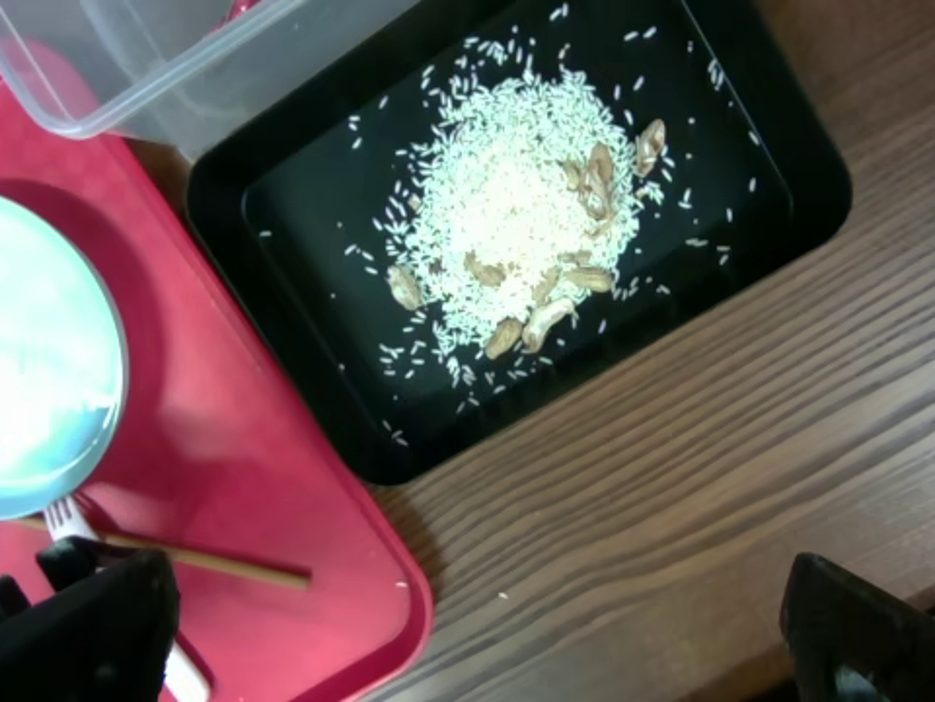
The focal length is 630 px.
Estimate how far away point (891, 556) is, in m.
0.338
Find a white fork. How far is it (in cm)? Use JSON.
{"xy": [63, 515], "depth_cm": 36.3}
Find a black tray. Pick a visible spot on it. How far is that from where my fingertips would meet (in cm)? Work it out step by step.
Where the fingertips would meet: pixel (477, 582), depth ≈ 9.5 cm
Black tray: pixel (283, 182), depth ≈ 33.6 cm
Forward = object depth - fingertip depth = 33.6 - 9.5 = 24.1 cm
Right of the fingertips ≈ -10.4 cm
Down from the fingertips ≈ -12.4 cm
Straight-line distance = sqrt(forward^2 + right^2 + down^2) = sqrt(24.1^2 + (-10.4)^2 + (-12.4)^2) = 29.0 cm
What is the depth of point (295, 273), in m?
0.343
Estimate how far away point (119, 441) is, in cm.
36.5
